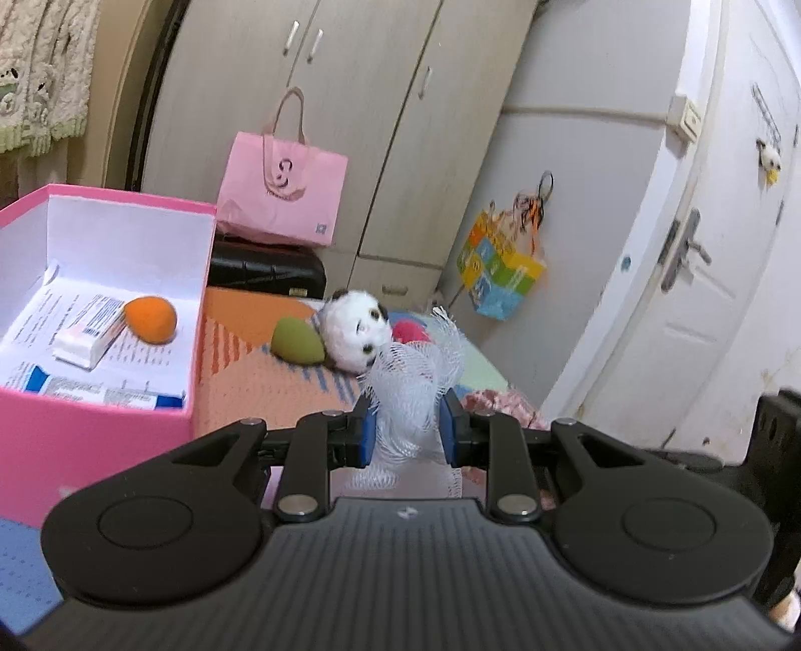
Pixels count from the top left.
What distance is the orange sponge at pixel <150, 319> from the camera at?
26.9 centimetres
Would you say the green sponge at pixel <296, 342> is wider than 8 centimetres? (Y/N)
N
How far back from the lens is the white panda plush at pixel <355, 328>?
32.9 centimetres
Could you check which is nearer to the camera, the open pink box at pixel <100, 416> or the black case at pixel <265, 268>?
the open pink box
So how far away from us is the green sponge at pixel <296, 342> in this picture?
33.2 centimetres
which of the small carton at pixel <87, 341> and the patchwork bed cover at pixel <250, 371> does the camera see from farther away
the patchwork bed cover
